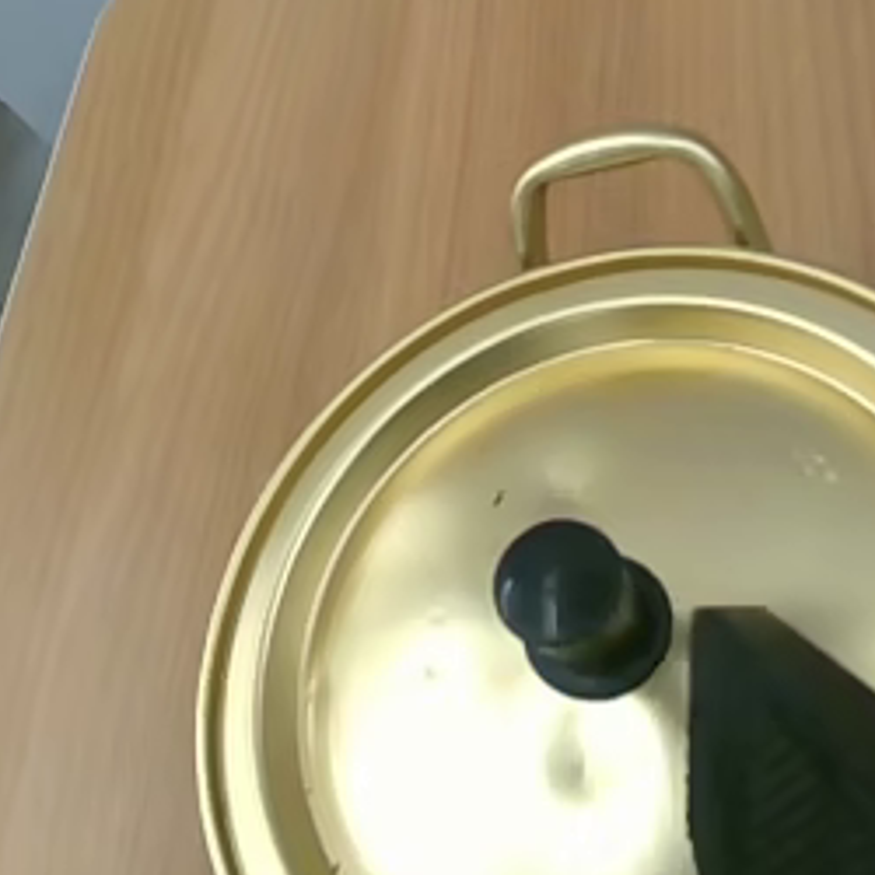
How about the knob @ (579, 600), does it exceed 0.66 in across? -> Yes
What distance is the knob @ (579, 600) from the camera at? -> 22.6 cm
